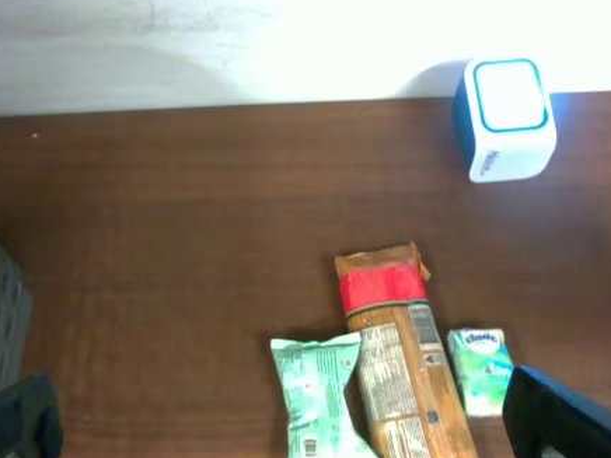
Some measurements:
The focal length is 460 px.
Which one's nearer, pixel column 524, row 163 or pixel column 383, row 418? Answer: pixel column 383, row 418
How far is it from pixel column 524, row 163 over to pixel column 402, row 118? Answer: around 0.161 m
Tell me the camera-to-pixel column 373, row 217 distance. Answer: around 0.533 m
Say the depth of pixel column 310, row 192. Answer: around 0.552 m
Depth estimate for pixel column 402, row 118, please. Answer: around 0.608 m
